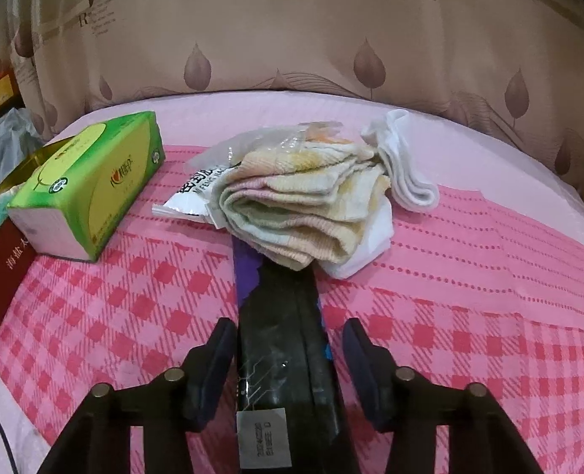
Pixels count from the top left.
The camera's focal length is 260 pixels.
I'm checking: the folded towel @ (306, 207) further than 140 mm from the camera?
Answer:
no
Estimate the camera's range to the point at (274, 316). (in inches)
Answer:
about 4.5 in
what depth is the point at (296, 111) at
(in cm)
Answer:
about 32.5 cm
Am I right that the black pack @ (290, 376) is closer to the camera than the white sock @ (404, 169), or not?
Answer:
yes
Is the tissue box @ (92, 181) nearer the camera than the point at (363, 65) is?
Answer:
yes
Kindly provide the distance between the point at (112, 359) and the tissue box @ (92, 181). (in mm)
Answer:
about 118 mm
